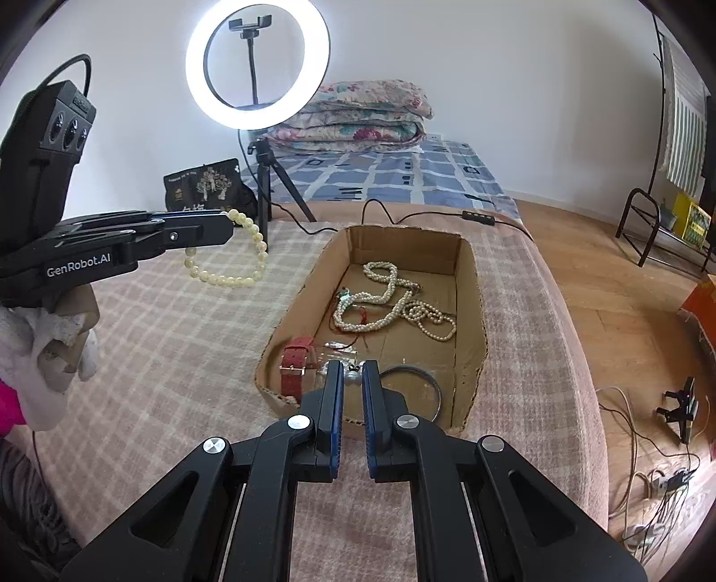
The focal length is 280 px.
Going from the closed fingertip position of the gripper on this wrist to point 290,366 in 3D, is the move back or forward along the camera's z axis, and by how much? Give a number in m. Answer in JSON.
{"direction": "forward", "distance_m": 0.078}

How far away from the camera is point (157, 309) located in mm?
364

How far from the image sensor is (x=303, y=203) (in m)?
0.50

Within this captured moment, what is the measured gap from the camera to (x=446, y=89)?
1103mm

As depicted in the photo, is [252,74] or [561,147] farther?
[561,147]

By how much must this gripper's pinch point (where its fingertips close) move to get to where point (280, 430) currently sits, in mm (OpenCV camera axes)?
(-22, 3, -56)

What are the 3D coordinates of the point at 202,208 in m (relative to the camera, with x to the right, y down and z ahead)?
(-0.331, -0.197, 0.523)

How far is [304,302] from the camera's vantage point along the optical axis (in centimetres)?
27.8

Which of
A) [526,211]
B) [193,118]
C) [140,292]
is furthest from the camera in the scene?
[526,211]

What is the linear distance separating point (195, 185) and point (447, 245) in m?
0.53

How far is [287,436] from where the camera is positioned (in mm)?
71

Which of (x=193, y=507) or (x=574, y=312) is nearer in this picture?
(x=193, y=507)

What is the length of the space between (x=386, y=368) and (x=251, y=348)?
154mm

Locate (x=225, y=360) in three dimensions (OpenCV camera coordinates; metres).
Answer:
(-0.144, 0.072, 0.286)

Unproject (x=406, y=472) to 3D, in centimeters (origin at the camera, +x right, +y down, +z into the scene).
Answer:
(1.5, 5.0, 6.6)

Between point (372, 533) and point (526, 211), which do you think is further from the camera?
point (526, 211)

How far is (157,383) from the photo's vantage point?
262mm

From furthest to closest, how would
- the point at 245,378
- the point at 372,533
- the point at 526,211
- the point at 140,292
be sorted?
the point at 526,211 > the point at 140,292 > the point at 245,378 > the point at 372,533

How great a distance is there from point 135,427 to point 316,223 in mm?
457

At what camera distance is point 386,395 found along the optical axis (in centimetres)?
9.5

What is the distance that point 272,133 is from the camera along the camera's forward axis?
3.337ft

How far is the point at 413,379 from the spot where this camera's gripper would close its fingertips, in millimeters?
139

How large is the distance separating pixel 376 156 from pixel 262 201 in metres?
0.71

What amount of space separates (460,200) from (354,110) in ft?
2.14

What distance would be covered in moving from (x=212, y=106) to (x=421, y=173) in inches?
24.93

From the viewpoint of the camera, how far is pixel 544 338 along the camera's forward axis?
10.33 inches

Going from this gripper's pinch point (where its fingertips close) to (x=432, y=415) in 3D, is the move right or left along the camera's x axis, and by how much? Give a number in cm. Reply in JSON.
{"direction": "right", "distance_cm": 7.0}
